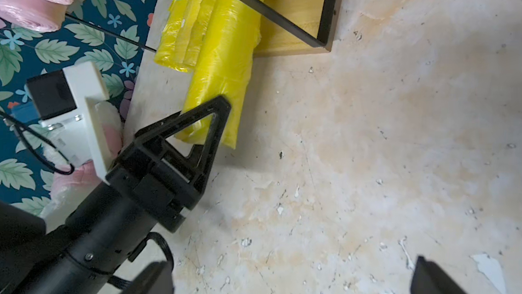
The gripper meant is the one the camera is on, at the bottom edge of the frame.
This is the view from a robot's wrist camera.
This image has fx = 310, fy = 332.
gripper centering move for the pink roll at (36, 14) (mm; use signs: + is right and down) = -225, -30
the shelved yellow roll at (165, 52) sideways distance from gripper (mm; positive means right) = -162
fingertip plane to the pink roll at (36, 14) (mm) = 217
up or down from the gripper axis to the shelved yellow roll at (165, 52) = down
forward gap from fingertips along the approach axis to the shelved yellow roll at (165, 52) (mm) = 338
